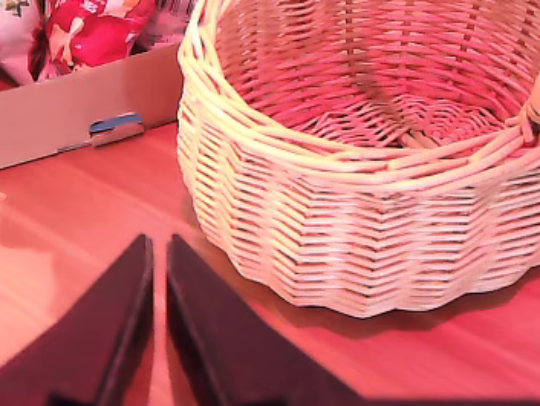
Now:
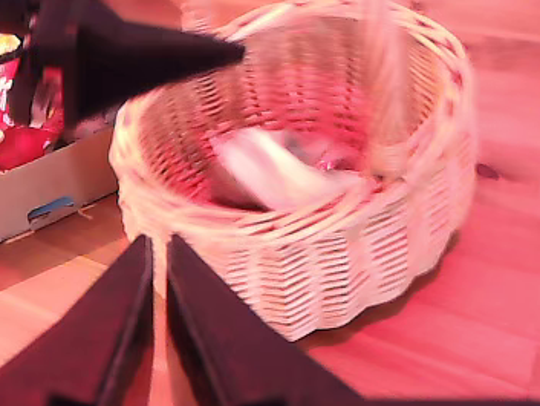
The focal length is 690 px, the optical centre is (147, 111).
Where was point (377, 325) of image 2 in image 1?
[472, 316]
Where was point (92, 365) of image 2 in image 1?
on the gripper
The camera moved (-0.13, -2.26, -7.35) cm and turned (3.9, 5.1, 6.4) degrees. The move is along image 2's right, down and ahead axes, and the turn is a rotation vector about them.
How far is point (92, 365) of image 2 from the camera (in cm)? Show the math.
In image 1: it moves with the camera, so can't triangulate
Depth ≈ 8.4 cm
